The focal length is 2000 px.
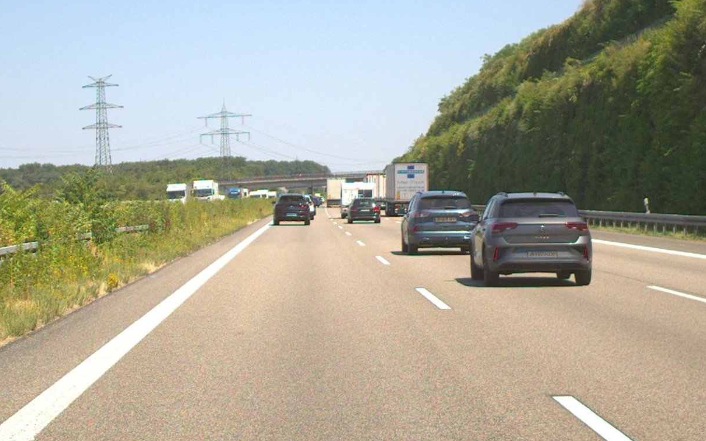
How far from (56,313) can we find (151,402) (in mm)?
8560

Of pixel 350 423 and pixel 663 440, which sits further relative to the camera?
pixel 350 423

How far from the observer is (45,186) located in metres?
34.3

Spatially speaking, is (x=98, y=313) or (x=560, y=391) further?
(x=98, y=313)

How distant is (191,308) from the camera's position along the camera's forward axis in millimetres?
26568

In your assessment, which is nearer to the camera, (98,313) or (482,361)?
(482,361)

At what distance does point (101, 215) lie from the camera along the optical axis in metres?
40.0

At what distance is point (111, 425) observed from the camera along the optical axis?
1318 cm

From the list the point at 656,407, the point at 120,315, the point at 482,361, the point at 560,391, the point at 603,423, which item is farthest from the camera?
the point at 120,315

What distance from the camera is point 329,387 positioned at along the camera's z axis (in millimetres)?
15784

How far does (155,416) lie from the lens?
44.8 feet

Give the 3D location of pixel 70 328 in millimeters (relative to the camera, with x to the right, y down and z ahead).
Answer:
(-3192, 1210, 22574)

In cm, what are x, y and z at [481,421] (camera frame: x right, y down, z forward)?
(86, 134, 1346)

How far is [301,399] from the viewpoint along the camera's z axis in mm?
14861

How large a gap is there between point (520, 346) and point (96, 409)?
6.74 meters

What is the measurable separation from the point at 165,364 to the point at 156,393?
257 centimetres

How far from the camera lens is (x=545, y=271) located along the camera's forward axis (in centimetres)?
3185

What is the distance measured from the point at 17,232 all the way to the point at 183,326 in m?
7.73

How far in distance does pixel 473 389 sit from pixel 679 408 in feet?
6.53

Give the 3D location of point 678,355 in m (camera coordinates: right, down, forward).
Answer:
(3.05, 1.26, 18.80)

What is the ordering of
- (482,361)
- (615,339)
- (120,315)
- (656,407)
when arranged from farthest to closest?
(120,315)
(615,339)
(482,361)
(656,407)

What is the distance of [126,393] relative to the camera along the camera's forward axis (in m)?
15.2

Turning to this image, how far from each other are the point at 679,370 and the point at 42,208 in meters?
18.5
